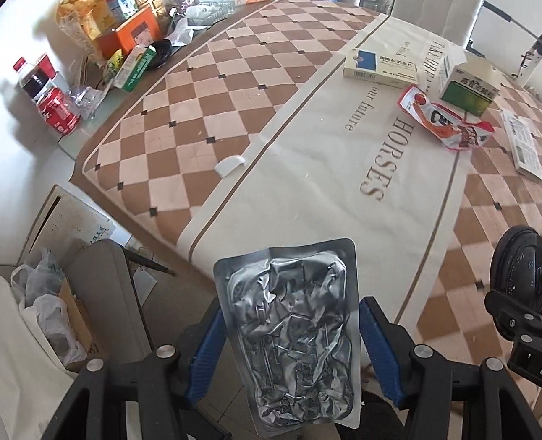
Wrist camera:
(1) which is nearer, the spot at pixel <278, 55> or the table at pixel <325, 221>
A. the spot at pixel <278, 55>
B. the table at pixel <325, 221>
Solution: B.
